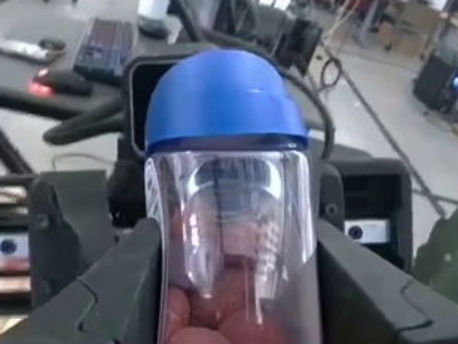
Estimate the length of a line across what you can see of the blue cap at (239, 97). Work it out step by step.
Actual size ≈ 2.8 cm
Edge pixels: (151, 101), (288, 95)
Size in pixels = √((288 − 151)² + (101 − 95)²) = 137 px
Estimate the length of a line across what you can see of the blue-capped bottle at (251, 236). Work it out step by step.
Actual size ≈ 2.8 cm
Edge pixels: (164, 239), (314, 235)
Size in pixels = √((314 − 164)² + (239 − 235)²) = 150 px
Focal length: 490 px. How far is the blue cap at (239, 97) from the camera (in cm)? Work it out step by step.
Distance from the camera = focal length × actual size ÷ size in pixels = 490 × 2.8 ÷ 137 = 10.0 cm
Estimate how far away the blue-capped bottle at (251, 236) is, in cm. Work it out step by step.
Distance from the camera = focal length × actual size ÷ size in pixels = 490 × 2.8 ÷ 150 = 9.1 cm
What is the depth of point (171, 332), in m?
0.090
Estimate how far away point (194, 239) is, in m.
0.091
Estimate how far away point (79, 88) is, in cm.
98.3
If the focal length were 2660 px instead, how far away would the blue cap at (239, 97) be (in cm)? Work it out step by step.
Distance from the camera = focal length × actual size ÷ size in pixels = 2660 × 2.8 ÷ 137 = 54.4 cm
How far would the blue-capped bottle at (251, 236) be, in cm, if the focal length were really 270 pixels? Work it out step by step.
Distance from the camera = focal length × actual size ÷ size in pixels = 270 × 2.8 ÷ 150 = 5.0 cm
